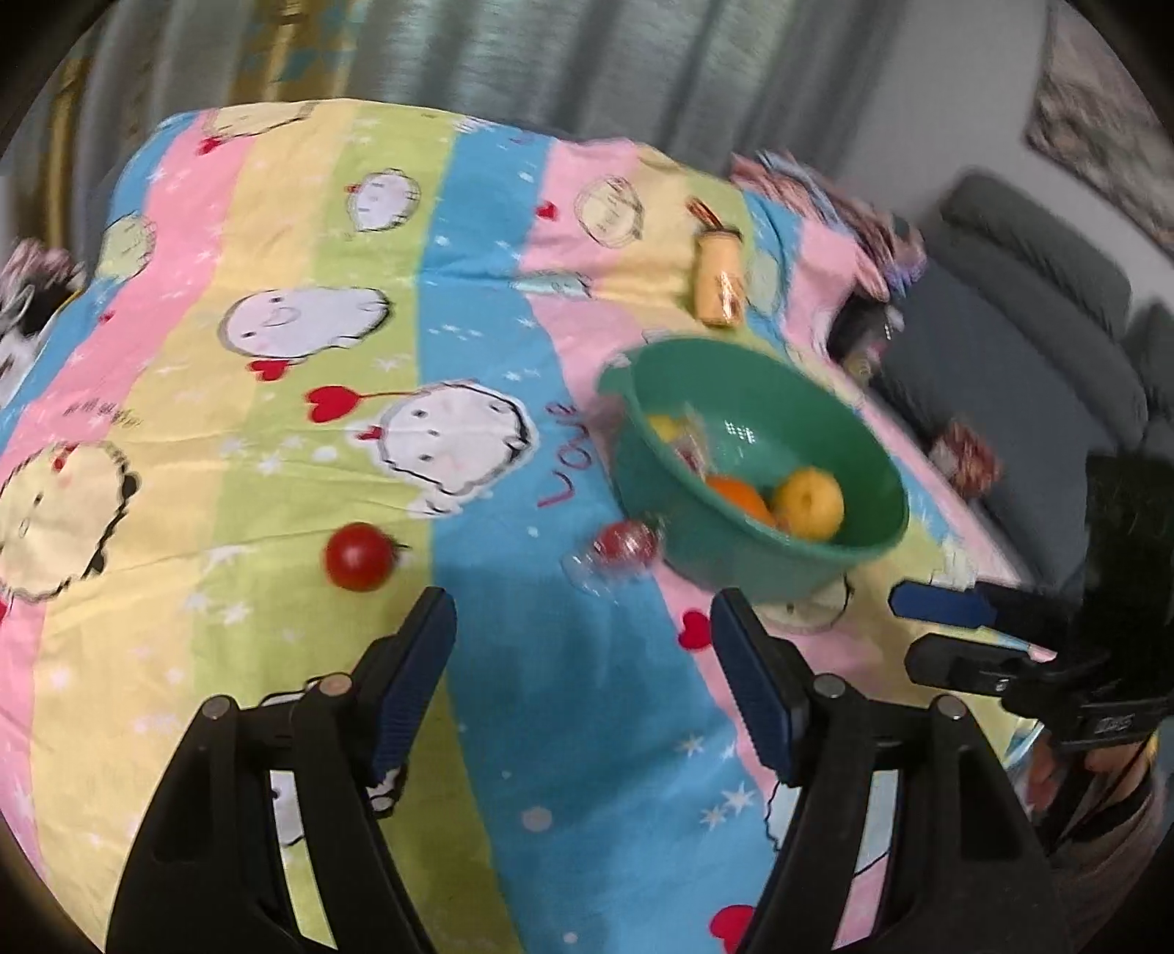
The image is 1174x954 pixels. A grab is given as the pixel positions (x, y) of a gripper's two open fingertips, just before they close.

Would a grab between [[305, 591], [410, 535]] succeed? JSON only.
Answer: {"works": true}

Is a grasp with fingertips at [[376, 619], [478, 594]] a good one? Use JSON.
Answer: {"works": false, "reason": "misses"}

